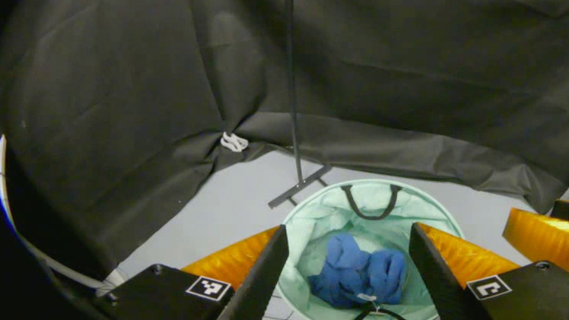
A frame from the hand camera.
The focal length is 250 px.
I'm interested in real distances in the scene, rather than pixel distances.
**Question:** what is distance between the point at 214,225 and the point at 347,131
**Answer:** 691 millimeters

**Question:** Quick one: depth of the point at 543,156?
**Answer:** 527 millimeters

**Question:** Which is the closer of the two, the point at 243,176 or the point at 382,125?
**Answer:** the point at 382,125

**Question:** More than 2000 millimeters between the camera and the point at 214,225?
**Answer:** no

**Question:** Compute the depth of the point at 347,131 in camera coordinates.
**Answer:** 892 millimeters

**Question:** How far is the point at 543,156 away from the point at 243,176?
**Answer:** 1273 millimeters

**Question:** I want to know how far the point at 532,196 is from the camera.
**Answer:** 645 millimeters

